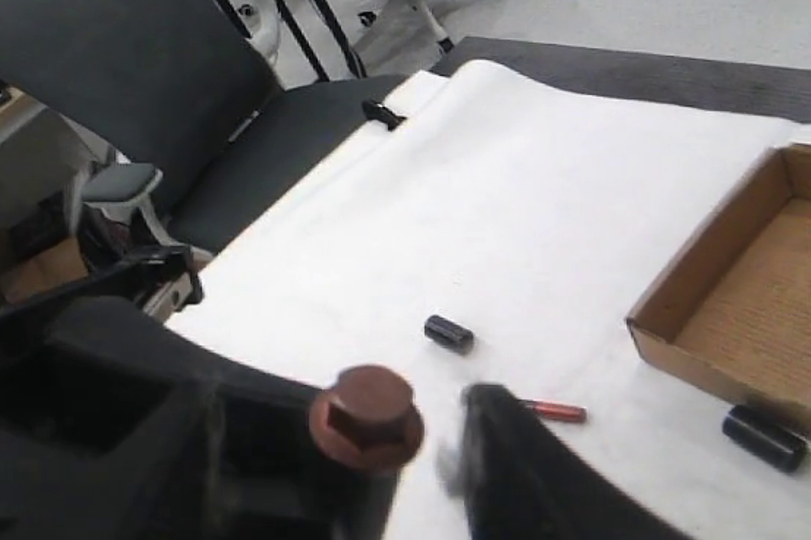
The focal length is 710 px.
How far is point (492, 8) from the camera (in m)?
2.470
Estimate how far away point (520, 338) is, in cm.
47.6
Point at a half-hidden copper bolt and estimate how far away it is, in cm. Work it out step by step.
Location: (366, 425)
Endpoints: (334, 387), (409, 461)
Size in the image = sqrt((409 - 334)^2 + (461 - 387)^2) = 105 px
Real size: about 1.8 cm
Depth = focal length * real size / size in the image = 710 * 1.8 / 105 = 12.2 cm
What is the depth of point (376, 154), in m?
0.710
